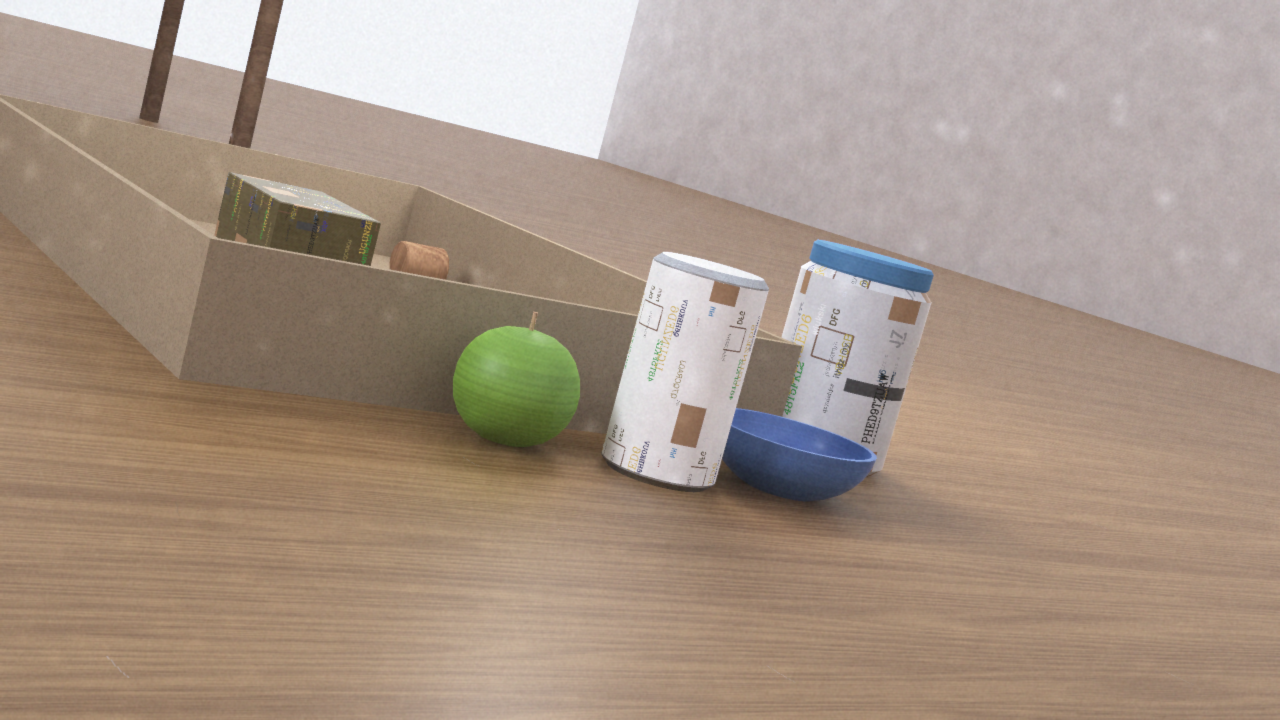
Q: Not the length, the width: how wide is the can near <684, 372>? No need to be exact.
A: 0.06m
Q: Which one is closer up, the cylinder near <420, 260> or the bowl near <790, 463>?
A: The bowl
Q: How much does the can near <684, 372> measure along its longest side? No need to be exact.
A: 0.13m
